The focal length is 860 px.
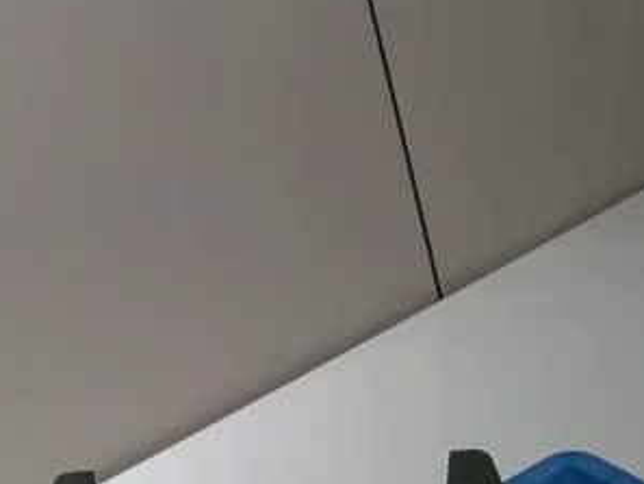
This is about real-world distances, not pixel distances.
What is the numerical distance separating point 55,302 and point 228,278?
12.0cm

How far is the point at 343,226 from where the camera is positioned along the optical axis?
623mm

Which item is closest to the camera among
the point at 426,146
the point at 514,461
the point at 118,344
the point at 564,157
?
the point at 514,461

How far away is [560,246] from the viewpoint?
2.271 ft

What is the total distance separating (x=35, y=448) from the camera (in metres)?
0.523

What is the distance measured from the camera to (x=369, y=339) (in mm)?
657

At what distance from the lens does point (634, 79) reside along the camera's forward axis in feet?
2.435

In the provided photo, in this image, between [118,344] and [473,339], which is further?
[473,339]

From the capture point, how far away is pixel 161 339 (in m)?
0.558

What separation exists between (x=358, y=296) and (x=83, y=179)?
0.232 metres

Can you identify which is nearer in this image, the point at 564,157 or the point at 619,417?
the point at 619,417

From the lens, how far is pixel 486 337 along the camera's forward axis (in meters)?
0.597

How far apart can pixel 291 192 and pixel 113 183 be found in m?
0.130

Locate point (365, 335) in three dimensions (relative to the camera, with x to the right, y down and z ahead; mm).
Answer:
(31, 69, 653)

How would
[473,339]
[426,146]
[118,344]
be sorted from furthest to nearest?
1. [426,146]
2. [473,339]
3. [118,344]

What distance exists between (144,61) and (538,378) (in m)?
0.310

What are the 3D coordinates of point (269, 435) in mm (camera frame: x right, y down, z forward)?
(-34, 121, 544)

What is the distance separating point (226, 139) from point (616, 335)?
0.279 meters

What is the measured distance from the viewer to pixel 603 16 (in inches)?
27.88

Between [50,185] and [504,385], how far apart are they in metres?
0.302

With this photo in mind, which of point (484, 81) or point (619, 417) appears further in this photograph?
point (484, 81)

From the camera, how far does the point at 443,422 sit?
52.2 centimetres

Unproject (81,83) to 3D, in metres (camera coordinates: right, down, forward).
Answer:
(-0.144, -0.094, 0.495)
